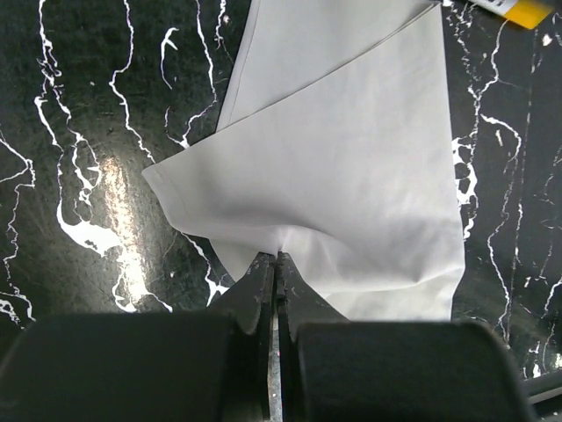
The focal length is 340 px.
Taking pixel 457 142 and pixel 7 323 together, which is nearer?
pixel 7 323

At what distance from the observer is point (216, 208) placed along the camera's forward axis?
18.4 cm

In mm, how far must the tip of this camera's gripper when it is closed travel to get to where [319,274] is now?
60

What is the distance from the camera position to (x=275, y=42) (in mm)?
173

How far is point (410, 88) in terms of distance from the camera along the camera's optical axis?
196mm

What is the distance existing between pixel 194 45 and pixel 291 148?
6.9cm

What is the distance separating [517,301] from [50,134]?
320 millimetres

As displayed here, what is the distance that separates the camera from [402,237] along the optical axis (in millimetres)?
213

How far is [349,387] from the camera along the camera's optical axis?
0.030 metres

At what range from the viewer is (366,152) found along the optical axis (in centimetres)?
19.8

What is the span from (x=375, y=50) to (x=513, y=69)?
96 millimetres

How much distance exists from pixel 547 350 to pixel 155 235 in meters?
0.315

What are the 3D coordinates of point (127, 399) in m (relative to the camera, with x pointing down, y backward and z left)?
(0.016, -0.029, 0.013)

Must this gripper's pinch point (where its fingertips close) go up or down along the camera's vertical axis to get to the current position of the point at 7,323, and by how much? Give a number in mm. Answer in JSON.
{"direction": "down", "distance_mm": 36}

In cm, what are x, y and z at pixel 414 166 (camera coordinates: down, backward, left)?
(-2.9, -20.7, -8.1)

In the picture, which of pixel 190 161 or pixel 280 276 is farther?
pixel 190 161

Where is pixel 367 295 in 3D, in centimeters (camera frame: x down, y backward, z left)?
(5.2, -21.8, -5.4)

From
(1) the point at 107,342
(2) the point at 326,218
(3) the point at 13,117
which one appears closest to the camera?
(1) the point at 107,342

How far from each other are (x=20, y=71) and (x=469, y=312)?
0.301 metres

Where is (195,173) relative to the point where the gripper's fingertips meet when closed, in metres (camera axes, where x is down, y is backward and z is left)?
(-0.040, -0.028, 0.043)

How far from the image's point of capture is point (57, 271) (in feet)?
0.565

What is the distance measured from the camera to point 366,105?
0.631 feet

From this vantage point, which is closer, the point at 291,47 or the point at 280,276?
the point at 280,276

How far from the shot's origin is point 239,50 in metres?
0.170

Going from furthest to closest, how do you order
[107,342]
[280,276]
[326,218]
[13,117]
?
1. [326,218]
2. [13,117]
3. [280,276]
4. [107,342]

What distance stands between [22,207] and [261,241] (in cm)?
11.8

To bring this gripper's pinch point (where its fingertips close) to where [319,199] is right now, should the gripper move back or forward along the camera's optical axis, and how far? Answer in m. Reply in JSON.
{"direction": "forward", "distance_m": 0.047}
